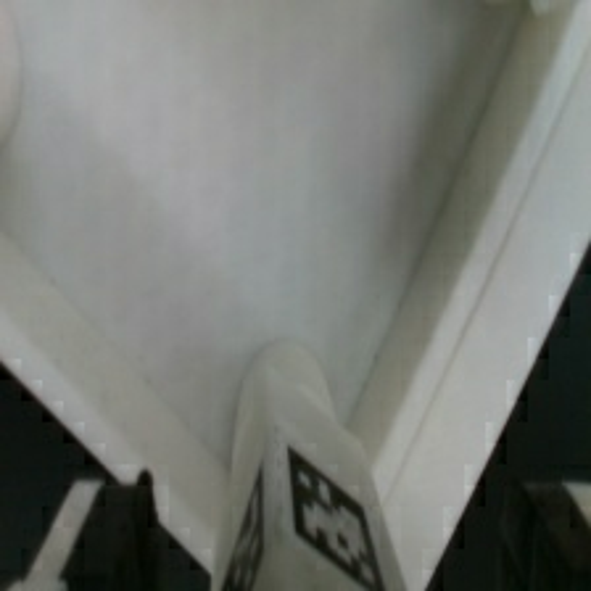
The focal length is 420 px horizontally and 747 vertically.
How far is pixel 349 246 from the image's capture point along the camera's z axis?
0.142 meters

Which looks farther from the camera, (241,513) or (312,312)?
(312,312)

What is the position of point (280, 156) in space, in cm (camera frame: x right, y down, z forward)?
(-0.6, -2.5, 13.7)

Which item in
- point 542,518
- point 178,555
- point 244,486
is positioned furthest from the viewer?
point 178,555

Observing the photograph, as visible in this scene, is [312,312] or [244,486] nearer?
[244,486]

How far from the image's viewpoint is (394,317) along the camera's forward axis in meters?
0.146

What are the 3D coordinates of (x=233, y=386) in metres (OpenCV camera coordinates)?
(-0.023, 0.019, 0.145)

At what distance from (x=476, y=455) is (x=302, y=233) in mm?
66

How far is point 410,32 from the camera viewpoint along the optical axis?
135 mm

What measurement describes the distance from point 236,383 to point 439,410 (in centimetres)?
6.7

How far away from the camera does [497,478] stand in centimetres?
15.9

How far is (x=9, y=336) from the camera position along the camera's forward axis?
0.361 ft

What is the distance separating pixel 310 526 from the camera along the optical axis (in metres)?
0.080

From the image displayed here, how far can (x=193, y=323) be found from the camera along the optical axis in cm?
14.1

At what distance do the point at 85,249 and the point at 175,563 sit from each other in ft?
0.229

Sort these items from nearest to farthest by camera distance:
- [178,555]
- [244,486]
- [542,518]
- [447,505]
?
[542,518]
[244,486]
[447,505]
[178,555]

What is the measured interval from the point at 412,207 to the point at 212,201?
0.067 metres

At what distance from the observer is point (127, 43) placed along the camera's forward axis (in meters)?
0.128

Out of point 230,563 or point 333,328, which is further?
point 333,328

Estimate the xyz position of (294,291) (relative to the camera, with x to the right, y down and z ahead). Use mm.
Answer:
(-2, 0, 142)

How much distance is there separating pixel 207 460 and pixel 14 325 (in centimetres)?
6.1

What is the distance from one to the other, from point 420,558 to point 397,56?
0.089 meters

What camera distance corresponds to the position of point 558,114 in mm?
114
